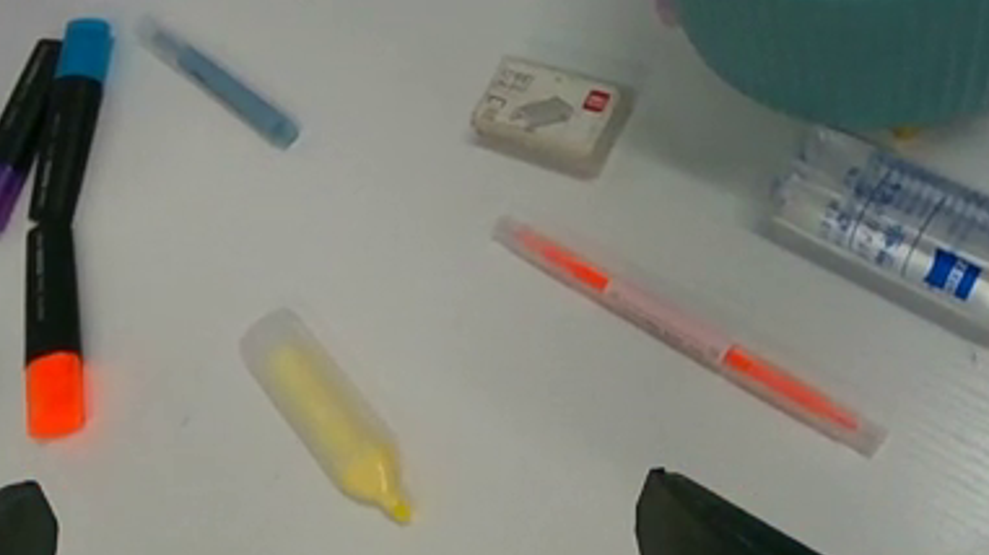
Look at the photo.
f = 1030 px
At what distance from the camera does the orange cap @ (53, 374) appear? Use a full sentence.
The orange cap @ (53, 374) has a depth from the camera of 44.7 cm.
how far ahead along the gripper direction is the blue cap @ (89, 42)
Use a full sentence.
The approach depth from the fingertips to the blue cap @ (89, 42) is about 36.5 cm.
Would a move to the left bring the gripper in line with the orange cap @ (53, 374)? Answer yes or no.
Yes.
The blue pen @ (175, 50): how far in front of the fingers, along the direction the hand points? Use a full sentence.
The blue pen @ (175, 50) lies ahead of the gripper tips, along the gripper axis, by 35.1 cm.
